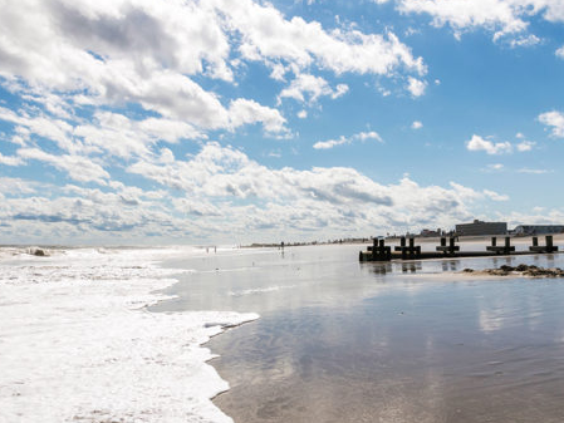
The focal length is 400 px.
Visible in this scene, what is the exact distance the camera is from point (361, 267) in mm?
30984

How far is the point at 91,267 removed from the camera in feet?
115

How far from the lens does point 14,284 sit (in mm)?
20732

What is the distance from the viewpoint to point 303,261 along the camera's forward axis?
43.4 metres

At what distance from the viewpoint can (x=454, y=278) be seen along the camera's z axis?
64.7ft

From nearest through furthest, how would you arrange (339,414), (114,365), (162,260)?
(339,414) < (114,365) < (162,260)

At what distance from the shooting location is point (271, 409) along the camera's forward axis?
4.80 m

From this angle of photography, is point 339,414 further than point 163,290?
No

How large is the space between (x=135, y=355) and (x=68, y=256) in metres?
62.0

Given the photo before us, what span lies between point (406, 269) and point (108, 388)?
83.0 feet

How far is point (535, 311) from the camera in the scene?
399 inches

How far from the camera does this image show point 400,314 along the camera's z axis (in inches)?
415

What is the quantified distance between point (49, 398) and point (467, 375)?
5.77 meters

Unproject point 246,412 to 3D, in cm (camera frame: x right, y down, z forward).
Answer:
(-42, 242, 480)

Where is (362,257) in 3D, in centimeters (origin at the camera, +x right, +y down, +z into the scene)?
(755, 445, 3828)

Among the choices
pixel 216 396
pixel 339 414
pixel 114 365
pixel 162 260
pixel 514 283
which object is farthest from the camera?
pixel 162 260

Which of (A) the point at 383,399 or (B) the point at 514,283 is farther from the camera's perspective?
(B) the point at 514,283

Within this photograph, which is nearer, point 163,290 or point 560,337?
point 560,337

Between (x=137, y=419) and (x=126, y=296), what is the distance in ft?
39.9

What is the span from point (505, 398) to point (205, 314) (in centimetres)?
842

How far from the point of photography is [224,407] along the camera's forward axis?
502 cm

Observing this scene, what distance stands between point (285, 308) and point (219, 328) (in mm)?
3004

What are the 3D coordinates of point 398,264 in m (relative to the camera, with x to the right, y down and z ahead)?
(10.09, 4.64, 35.30)
